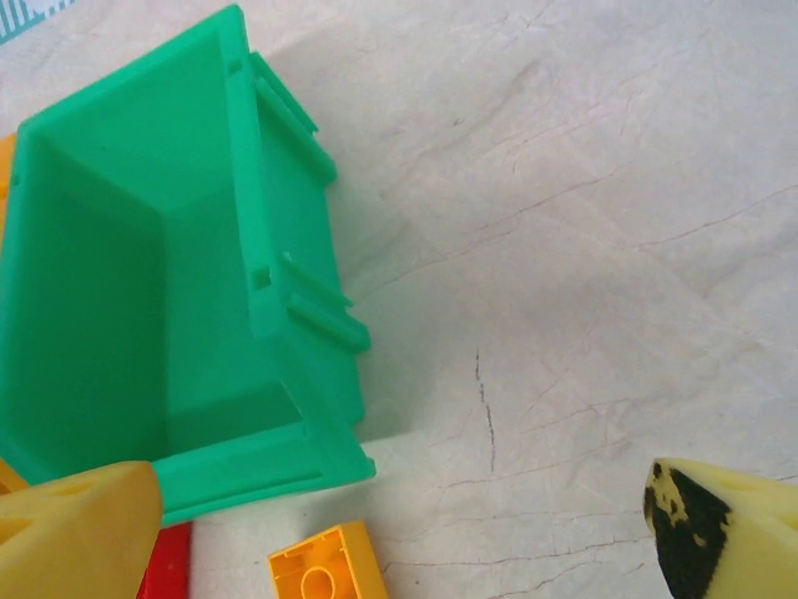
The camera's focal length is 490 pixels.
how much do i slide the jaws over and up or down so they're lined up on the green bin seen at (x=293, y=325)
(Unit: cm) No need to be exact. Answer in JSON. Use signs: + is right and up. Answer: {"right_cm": -3, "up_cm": 0}
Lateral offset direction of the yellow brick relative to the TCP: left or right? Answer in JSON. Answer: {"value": "left"}
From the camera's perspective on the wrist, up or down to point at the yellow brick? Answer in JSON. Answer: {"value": "down"}
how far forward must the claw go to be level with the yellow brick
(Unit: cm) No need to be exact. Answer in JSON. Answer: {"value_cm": 4}
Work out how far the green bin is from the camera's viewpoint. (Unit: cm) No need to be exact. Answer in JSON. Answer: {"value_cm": 15}
